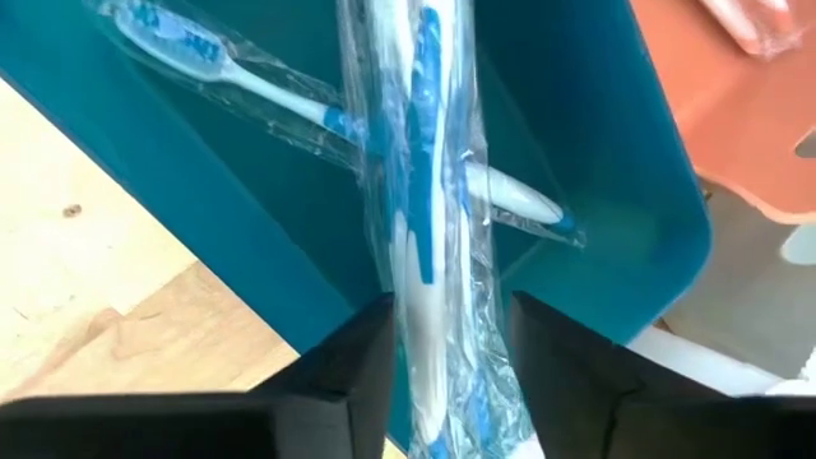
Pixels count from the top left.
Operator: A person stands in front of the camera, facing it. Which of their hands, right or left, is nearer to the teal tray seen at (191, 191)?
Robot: right
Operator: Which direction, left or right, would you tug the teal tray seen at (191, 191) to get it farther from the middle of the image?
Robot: left
